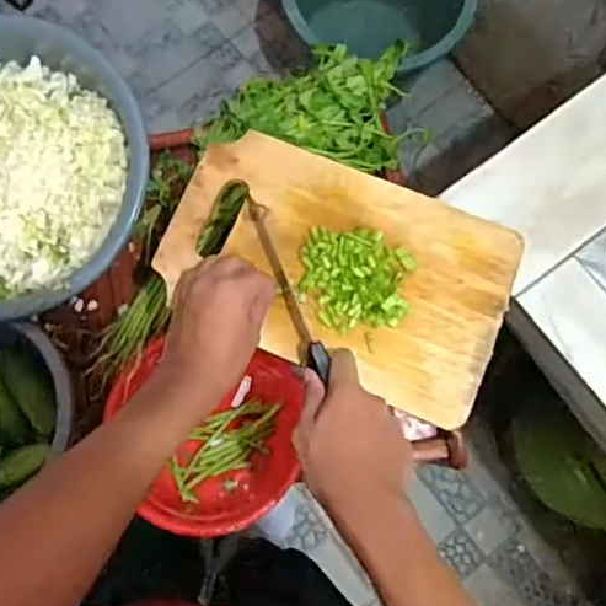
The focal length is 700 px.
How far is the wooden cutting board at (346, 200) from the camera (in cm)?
60.7
